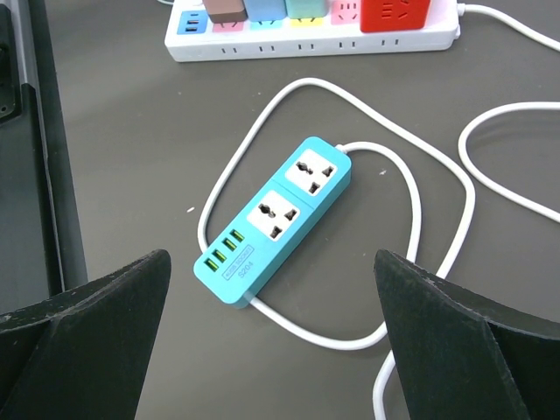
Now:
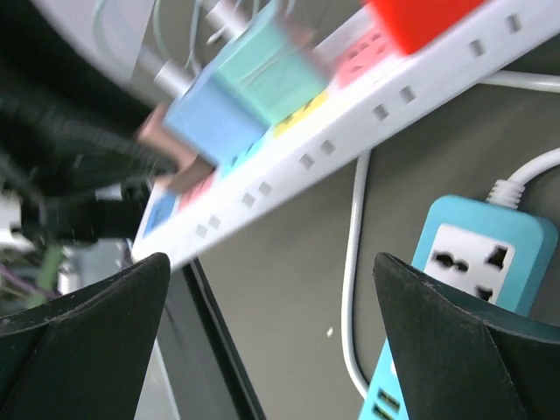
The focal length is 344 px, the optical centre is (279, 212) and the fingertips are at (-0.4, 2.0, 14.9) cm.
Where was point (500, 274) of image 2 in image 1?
[326, 178]
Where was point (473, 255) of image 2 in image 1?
[317, 167]
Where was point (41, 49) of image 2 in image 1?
out of view
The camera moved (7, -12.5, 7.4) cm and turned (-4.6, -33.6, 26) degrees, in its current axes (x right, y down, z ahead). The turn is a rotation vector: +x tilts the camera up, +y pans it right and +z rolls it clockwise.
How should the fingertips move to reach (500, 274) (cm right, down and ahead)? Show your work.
In image 1: (326, 178)
Lens distortion: small
Corrected for the turn = (326, 178) rotated by (4.6, 33.6, -26) degrees = (538, 58)
Disparity in y = 58 − 274 = -216 px
Pixels from centre = 58 − 212 = -154 px
Depth = (focal length × move down − pixels from centre × move ahead) ÷ disparity = (344 × (-12.5) − (-154) × 7.4) ÷ (-216) = (-4300 − (-1139.6)) ÷ (-216) = -3160.4 ÷ (-216) = 14.6 cm
Right of the camera = (x − centre x) × depth ÷ focal length = (500 − 279) × 14.6 ÷ 344 = 9.4 cm
Down from the camera = (y − centre y) × depth ÷ focal length = (274 − 212) × 14.6 ÷ 344 = 2.6 cm
From the fingertips = (right, down, depth) − fingertips = (9.4, 2.6, 14.6) − (-0.4, 2.0, 14.9) = (9.8, 0.6, -0.3) cm
Between the fingers? no
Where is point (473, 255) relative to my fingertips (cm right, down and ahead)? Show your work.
In image 1: (317, 167)
Lens distortion: small
Corrected for the turn = (317, 167) rotated by (4.6, 33.6, -26) degrees = (518, 53)
Disparity in y = 53 − 255 = -202 px
Pixels from centre = 53 − 212 = -159 px
Depth = (focal length × move down − pixels from centre × move ahead) ÷ disparity = (344 × (-12.5) − (-159) × 7.4) ÷ (-202) = (-4300 − (-1176.6)) ÷ (-202) = -3123.4 ÷ (-202) = 15.5 cm
Right of the camera = (x − centre x) × depth ÷ focal length = (473 − 279) × 15.5 ÷ 344 = 8.7 cm
Down from the camera = (y − centre y) × depth ÷ focal length = (255 − 212) × 15.5 ÷ 344 = 1.9 cm
From the fingertips = (right, down, depth) − fingertips = (8.7, 1.9, 15.5) − (-0.4, 2.0, 14.9) = (9.1, -0.1, 0.6) cm
Between the fingers? no
